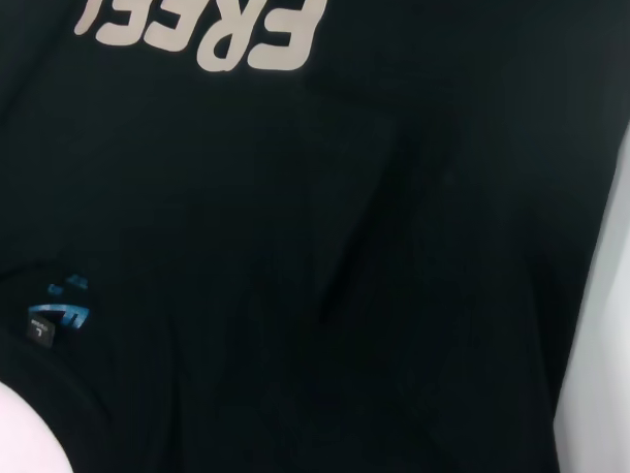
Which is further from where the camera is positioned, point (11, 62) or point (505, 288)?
point (11, 62)

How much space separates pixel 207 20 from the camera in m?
0.337

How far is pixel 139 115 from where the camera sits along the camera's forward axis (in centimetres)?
33.7

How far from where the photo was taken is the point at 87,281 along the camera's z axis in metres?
0.312

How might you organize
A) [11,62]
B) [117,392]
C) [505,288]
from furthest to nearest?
1. [11,62]
2. [117,392]
3. [505,288]

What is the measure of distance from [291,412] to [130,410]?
7.9 cm

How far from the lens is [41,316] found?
0.318m

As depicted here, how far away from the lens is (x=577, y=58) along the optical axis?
0.234 m

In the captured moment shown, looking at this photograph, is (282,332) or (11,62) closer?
(282,332)

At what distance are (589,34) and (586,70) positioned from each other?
0.61 inches

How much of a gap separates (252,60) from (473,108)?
0.119 meters

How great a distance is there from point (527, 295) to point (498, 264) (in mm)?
15

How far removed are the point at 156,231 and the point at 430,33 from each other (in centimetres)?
15.5

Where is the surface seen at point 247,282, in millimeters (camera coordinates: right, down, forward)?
(-29, 20, 268)

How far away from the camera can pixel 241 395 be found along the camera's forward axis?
0.251 metres

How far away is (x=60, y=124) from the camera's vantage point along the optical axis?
1.197 ft

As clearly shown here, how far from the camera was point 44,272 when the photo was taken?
0.328 m

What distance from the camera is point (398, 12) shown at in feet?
0.918

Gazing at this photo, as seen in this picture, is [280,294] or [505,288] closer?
[505,288]

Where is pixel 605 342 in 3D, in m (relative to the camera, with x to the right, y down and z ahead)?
(0.092, 0.034, 0.199)

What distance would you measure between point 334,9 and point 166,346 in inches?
6.84

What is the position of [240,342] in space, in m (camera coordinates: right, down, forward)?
(-0.031, 0.044, 0.260)

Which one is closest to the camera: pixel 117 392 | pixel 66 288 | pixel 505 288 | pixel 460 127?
pixel 505 288
